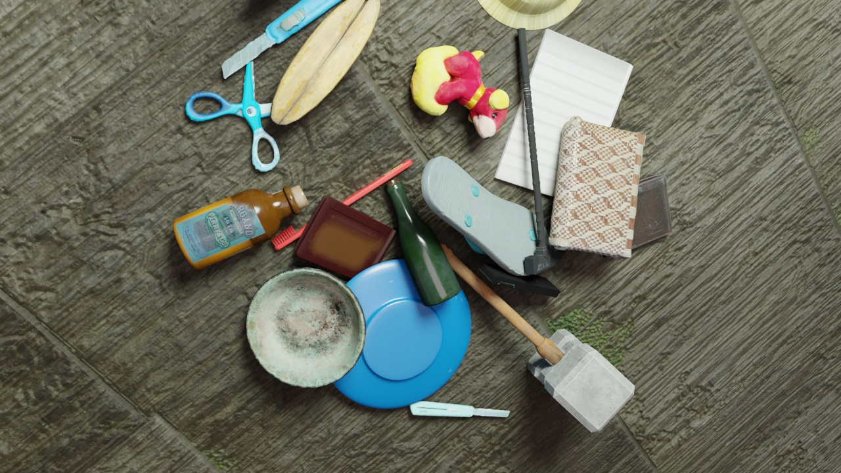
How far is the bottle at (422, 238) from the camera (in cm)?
80.6
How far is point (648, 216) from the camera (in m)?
0.890
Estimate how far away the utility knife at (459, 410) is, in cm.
91.8
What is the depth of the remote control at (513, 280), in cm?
84.6
